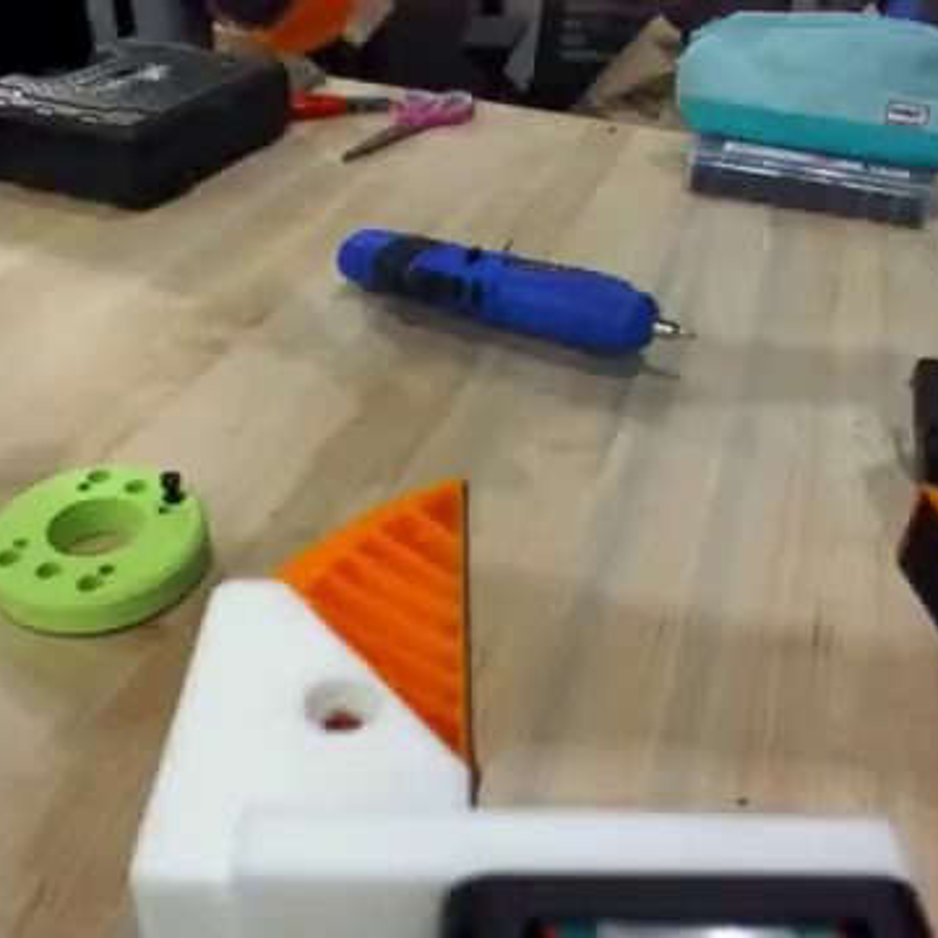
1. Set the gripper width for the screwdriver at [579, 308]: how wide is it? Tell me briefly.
Something like 4.1 cm.
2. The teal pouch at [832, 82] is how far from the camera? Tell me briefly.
Roughly 73.8 cm.
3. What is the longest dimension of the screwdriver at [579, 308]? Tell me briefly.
That's around 22.9 cm.
